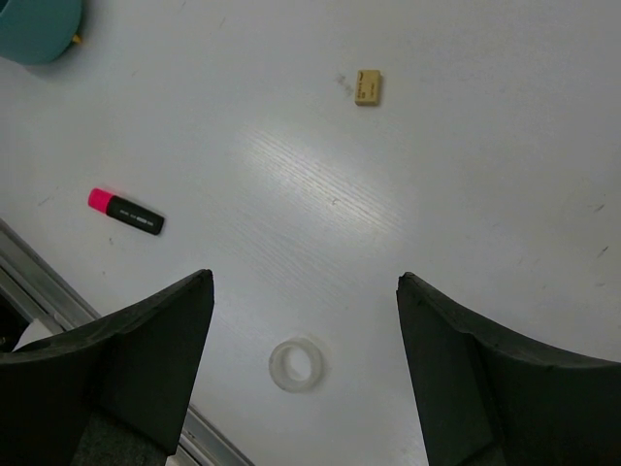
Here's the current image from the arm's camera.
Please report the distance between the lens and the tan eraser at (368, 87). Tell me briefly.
It's about 14.9 in away.

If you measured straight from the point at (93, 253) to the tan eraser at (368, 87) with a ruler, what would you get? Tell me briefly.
roughly 15.3 in

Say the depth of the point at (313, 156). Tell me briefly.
Approximately 15.8 in.

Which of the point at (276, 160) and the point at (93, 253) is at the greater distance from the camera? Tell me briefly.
That's the point at (93, 253).

